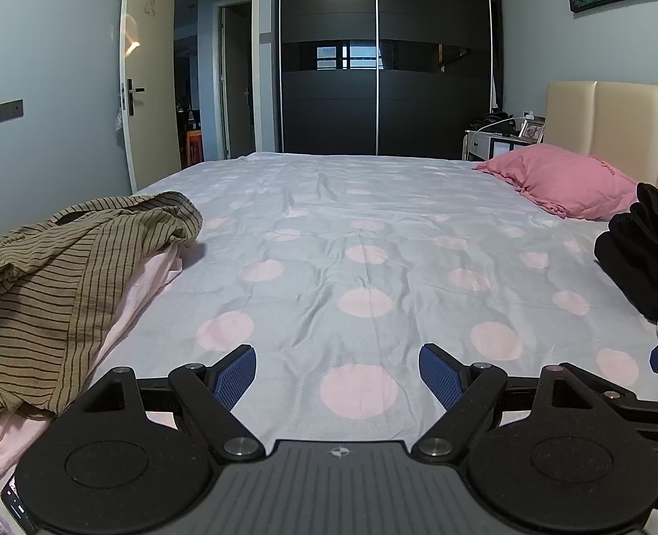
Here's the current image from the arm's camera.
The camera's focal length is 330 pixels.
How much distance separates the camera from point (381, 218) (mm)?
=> 750
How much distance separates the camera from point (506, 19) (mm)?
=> 1841
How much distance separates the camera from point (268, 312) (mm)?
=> 422
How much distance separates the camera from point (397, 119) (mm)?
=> 2382
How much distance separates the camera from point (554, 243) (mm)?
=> 622
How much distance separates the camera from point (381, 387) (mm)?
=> 307
